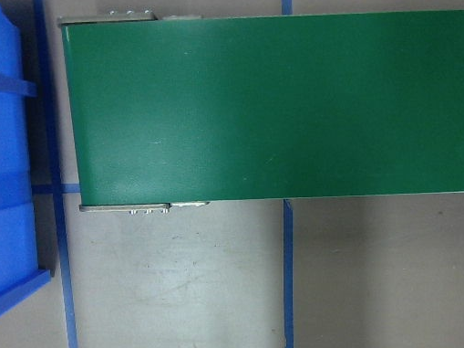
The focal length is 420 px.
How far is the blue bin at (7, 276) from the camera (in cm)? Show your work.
Physical size ≈ 25.8 cm
Edges: (11, 24), (11, 307)
Size in pixels = 307 - 24 = 283 px
Distance = focal length * physical size / size in pixels = 420 * 25.8 / 283 = 38.3 cm
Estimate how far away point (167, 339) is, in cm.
47.1
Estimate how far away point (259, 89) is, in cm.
35.6
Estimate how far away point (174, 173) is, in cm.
36.8
